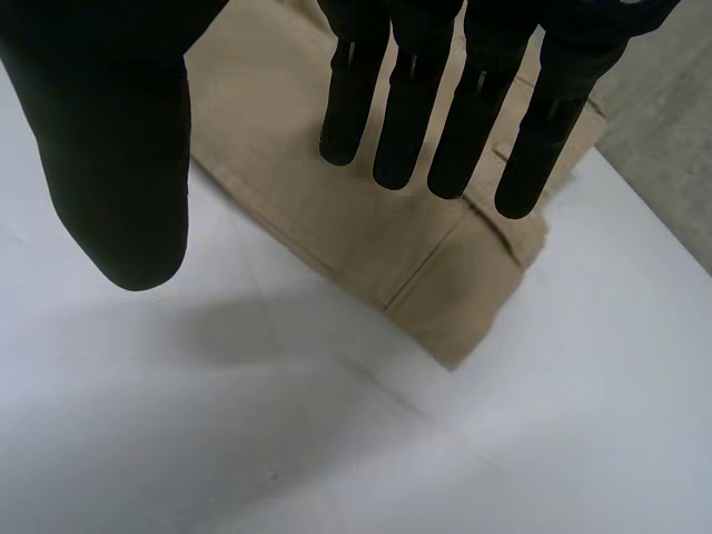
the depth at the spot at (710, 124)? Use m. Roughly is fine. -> The camera is 0.48 m from the spot at (710, 124).
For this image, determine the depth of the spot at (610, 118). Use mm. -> That's 565 mm.
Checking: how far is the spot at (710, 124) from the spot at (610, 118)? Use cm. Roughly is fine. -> 11 cm
